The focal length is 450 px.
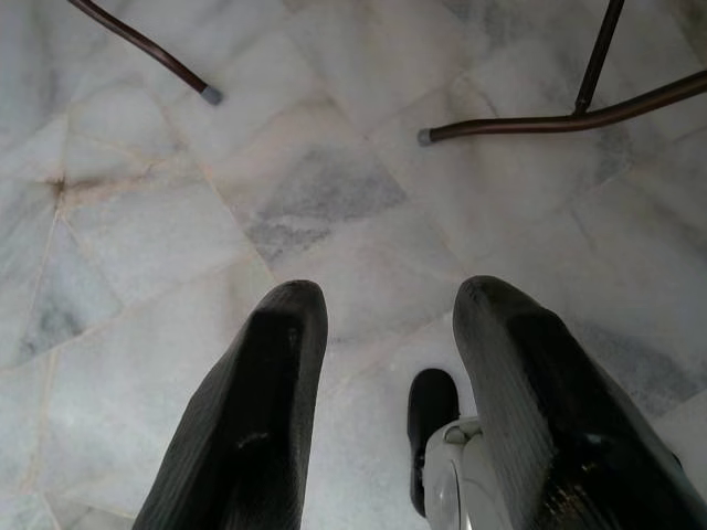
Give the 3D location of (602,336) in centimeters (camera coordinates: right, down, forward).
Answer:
(38.1, 11.4, 68.1)

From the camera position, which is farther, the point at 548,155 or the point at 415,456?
the point at 548,155

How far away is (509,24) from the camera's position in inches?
33.25

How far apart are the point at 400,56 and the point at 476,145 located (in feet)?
0.749

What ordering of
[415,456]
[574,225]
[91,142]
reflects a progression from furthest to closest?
[91,142]
[574,225]
[415,456]

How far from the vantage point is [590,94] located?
0.638 m

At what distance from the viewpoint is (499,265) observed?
71.3 cm

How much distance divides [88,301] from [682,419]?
0.946 meters

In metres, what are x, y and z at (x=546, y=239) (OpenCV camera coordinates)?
(0.311, -0.037, 0.723)

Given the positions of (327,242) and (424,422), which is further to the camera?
(327,242)

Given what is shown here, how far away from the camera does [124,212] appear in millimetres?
788

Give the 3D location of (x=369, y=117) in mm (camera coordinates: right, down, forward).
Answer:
(27, -257, 798)

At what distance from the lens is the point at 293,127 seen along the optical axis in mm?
802

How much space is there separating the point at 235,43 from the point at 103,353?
614mm

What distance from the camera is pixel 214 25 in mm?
873

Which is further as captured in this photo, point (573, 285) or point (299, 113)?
point (299, 113)

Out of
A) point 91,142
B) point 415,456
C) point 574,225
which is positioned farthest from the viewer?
point 91,142

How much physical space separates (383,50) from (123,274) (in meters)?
0.619

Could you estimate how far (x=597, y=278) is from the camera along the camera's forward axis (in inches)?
27.80

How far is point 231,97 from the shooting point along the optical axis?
0.830 metres

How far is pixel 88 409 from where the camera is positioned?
2.340 feet

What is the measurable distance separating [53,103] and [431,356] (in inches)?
33.40

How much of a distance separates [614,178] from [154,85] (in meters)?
0.852
